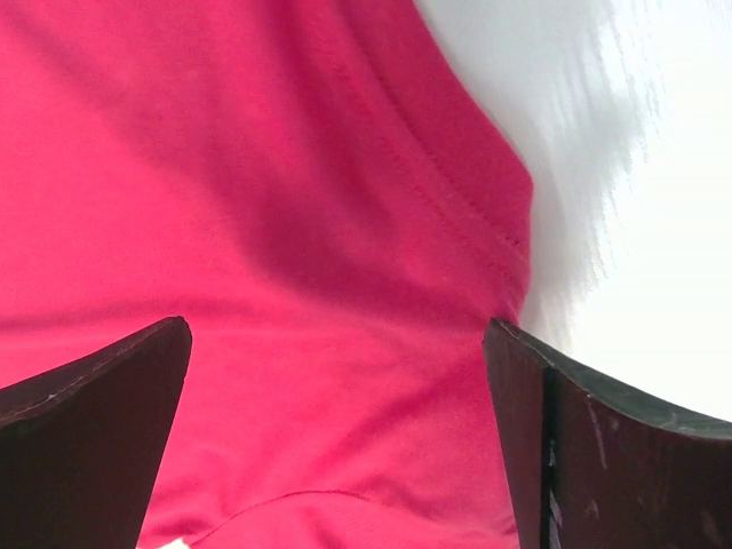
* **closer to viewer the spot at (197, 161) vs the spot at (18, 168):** The spot at (197, 161)
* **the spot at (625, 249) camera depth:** 14.9 centimeters
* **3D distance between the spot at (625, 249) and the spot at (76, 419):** 14.9 centimeters
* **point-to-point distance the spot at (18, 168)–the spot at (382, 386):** 17.9 centimeters
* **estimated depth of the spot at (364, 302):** 17.8 centimeters
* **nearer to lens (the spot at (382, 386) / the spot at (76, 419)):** The spot at (76, 419)
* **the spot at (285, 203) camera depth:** 17.1 centimeters
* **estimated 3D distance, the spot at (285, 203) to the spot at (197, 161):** 3.7 centimeters
